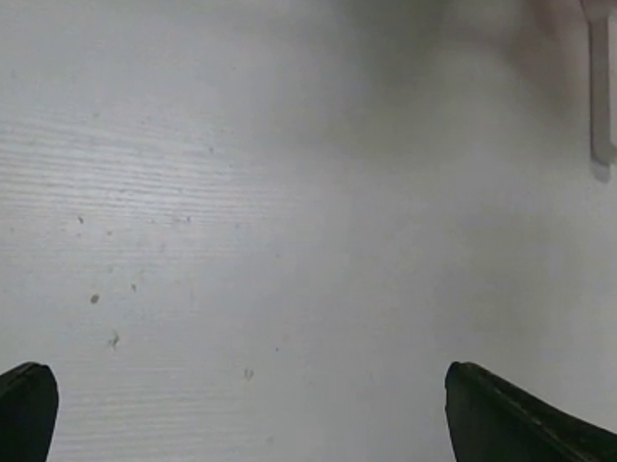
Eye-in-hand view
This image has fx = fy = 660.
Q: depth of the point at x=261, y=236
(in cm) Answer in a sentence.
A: In camera coordinates, the point at x=261, y=236 has a depth of 44.0 centimetres.
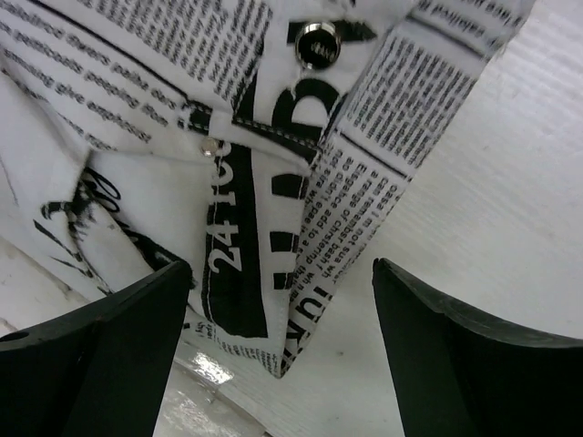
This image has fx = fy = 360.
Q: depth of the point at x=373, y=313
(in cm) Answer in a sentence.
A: In camera coordinates, the point at x=373, y=313 has a depth of 17.2 centimetres.
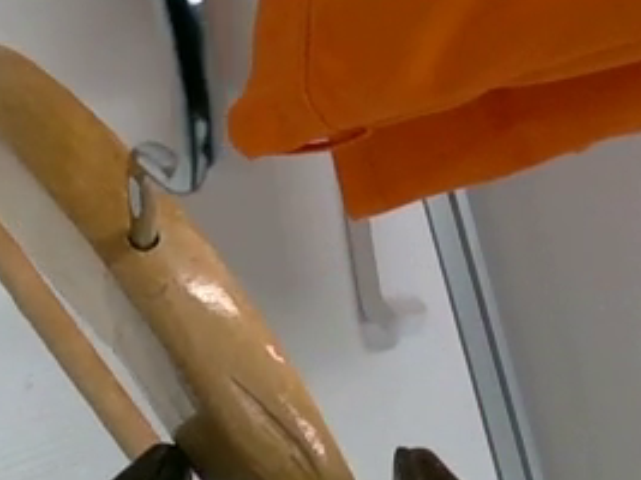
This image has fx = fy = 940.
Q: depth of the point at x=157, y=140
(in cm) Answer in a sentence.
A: In camera coordinates, the point at x=157, y=140 has a depth of 49.7 centimetres.
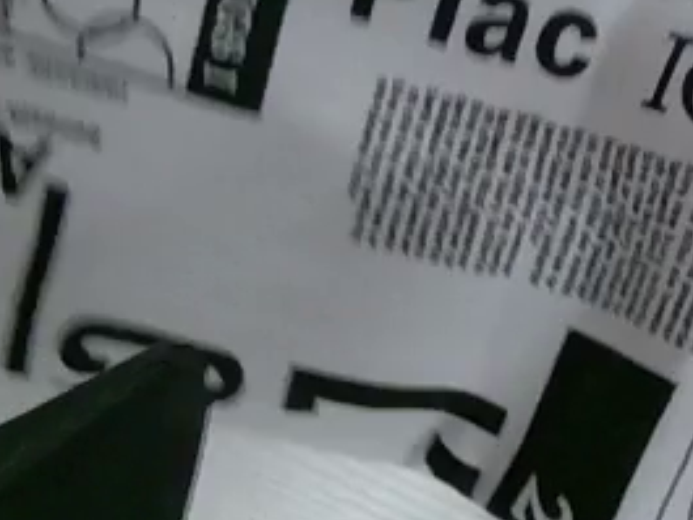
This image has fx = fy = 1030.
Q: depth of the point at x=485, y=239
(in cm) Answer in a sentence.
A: In camera coordinates, the point at x=485, y=239 has a depth of 23.8 centimetres.
